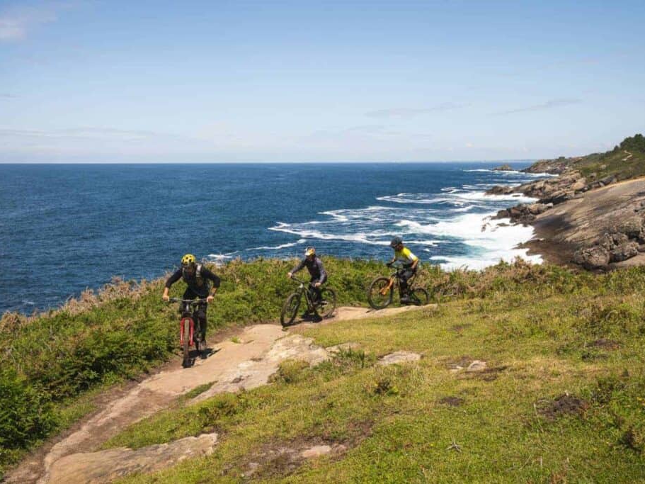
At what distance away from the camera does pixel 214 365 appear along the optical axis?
13875 millimetres

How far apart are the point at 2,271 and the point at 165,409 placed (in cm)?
4952

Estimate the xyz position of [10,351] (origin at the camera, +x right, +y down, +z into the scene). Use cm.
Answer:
(-912, 319, 1378)

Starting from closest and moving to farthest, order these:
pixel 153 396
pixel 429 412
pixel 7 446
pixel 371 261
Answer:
pixel 429 412
pixel 7 446
pixel 153 396
pixel 371 261

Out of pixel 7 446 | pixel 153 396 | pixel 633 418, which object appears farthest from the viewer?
pixel 153 396

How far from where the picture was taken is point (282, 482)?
6415 mm

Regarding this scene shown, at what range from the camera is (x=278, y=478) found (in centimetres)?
661

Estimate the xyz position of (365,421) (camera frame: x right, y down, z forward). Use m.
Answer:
(0.72, 2.98, 7.77)

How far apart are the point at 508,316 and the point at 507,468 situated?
26.4 ft

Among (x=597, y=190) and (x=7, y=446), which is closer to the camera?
(x=7, y=446)

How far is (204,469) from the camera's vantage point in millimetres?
7448

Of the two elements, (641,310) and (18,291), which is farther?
(18,291)

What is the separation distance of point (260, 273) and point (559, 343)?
1506cm

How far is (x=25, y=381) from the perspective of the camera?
11.6 m

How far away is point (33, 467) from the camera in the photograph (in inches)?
369

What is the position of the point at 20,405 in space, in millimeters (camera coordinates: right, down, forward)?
(-6745, 3661, 10528)

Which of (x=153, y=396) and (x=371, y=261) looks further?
(x=371, y=261)

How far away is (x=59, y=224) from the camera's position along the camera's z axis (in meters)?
78.4

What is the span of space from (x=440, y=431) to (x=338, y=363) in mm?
4719

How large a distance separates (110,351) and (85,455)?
4.61m

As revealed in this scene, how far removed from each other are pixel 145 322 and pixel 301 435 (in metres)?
9.93

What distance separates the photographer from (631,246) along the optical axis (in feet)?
111

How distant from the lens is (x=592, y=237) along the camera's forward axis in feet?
141
